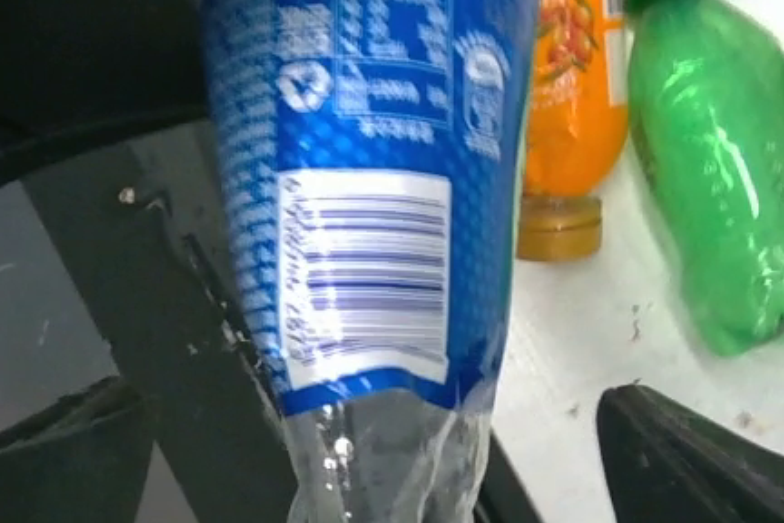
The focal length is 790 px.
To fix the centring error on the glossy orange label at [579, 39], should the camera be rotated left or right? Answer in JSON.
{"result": "right"}

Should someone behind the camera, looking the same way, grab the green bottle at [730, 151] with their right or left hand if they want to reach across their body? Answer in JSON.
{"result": "left"}

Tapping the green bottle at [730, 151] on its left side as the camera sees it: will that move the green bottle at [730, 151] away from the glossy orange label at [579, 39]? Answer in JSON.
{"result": "yes"}

